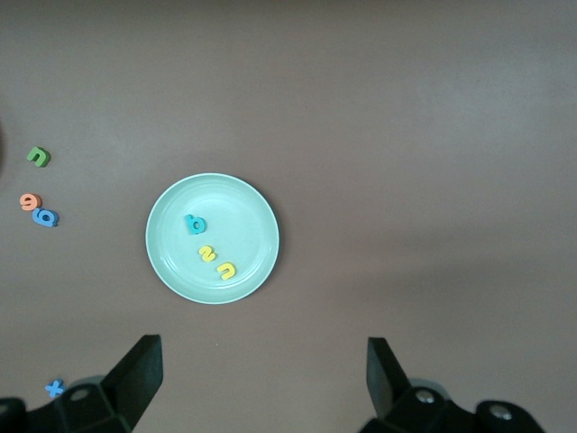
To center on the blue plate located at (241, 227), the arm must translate left.
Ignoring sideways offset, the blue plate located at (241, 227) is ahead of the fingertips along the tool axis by 378mm.
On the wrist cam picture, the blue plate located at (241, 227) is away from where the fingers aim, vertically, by 1mm up.
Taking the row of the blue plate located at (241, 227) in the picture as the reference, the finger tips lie below it.
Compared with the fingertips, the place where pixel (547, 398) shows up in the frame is lower.
